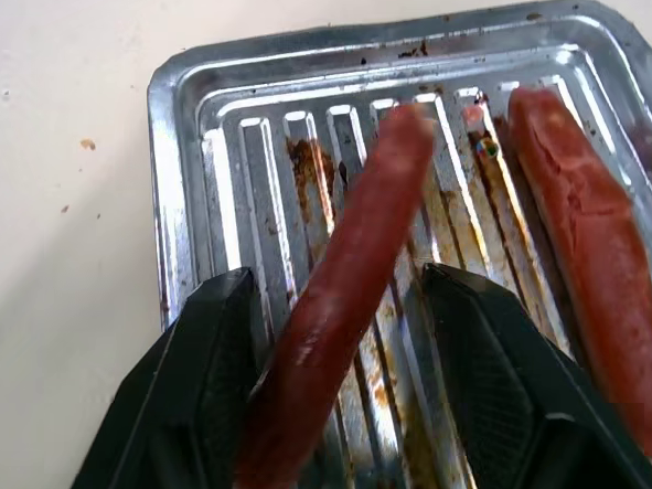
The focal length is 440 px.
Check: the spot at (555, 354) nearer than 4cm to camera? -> No.
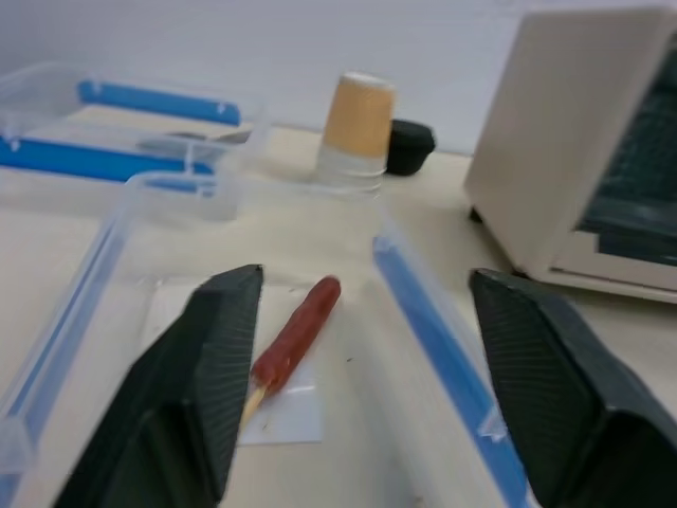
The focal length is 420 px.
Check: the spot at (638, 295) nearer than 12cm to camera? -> No.
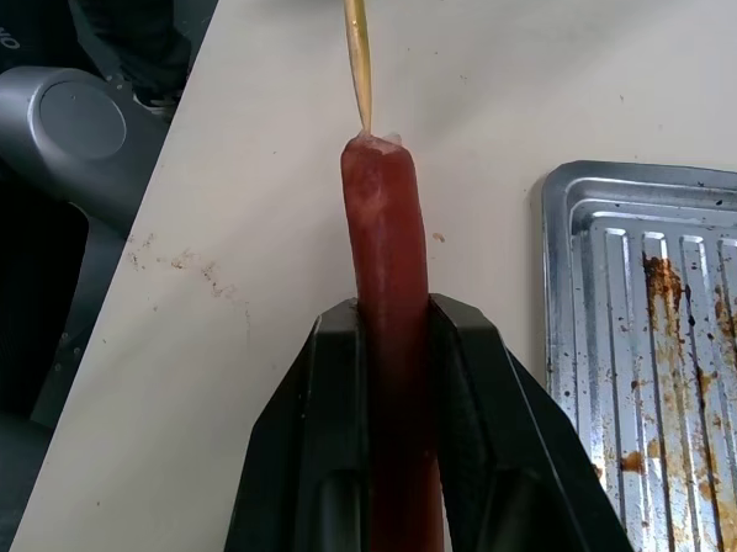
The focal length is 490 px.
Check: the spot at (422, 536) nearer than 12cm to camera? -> Yes.
